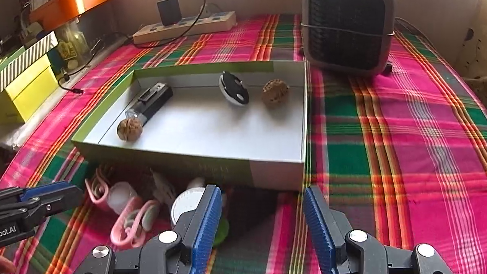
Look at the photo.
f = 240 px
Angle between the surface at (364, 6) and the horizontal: 83°
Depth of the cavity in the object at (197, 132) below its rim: 1.4 inches
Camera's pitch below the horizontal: 44°
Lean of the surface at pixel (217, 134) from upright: 89°
